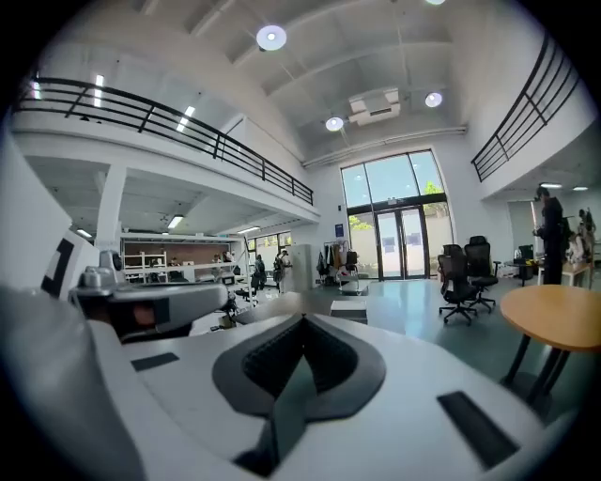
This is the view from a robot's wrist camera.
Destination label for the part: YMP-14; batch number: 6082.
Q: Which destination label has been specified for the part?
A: The specified destination label is YMP-14.
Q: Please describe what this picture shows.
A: The picture is a wide-angle view of a bright, high-ceilinged indoor workspace with an upper level, furniture and a tall glazed entrance, seen past pale and black equipment in the foreground.
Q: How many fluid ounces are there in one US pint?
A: There are 16 US fluid ounces in one US pint.
Q: Which is farther away in this picture, the point at [347, 306] or the point at [411, 224]?
A: point at [411, 224]
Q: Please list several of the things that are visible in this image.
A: Office chairs, a round-topped table, glass doors, railings, ceiling lights
Q: From the camera, how far is the point at [224, 166]? Give it in m. Digits only.
A: 2.09
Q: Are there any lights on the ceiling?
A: Yes, there are.
Q: Any idea how far the point at [380, 212] is from the point at [347, 306]? Give it in m. Digits only.
A: 4.49
